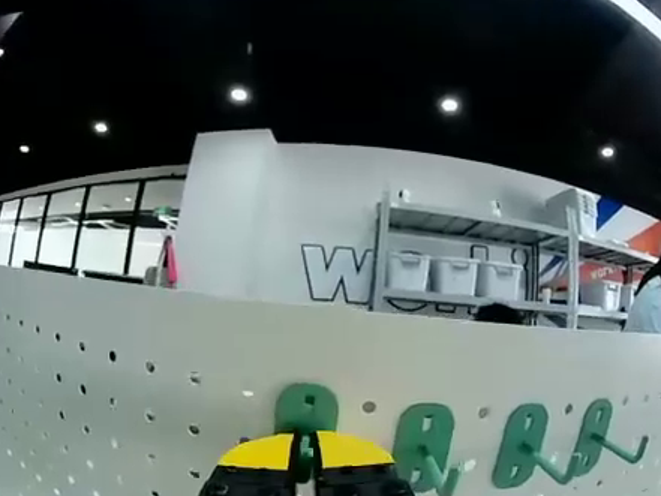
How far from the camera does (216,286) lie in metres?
2.376

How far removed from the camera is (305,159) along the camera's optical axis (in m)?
2.750

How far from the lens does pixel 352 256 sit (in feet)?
8.425

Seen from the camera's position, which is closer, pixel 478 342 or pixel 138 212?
pixel 478 342

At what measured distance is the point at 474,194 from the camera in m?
2.639

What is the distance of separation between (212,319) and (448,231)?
2.539m

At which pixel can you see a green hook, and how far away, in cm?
(305, 409), 11.5 cm

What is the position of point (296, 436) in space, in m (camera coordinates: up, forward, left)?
(-0.069, 0.101, 0.012)

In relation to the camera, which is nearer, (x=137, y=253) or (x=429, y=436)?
(x=429, y=436)

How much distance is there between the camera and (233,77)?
2399mm

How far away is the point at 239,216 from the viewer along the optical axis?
8.139 ft

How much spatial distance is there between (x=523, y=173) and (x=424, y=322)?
129.41 inches

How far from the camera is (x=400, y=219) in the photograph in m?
2.260

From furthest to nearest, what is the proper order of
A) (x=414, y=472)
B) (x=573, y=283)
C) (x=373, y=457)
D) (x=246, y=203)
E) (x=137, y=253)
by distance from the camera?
(x=137, y=253)
(x=246, y=203)
(x=573, y=283)
(x=414, y=472)
(x=373, y=457)

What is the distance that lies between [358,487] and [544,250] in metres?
3.139

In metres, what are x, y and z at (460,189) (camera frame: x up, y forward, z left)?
(0.544, 2.650, -1.168)

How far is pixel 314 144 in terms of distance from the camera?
2.789 meters

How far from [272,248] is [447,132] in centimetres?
193.9
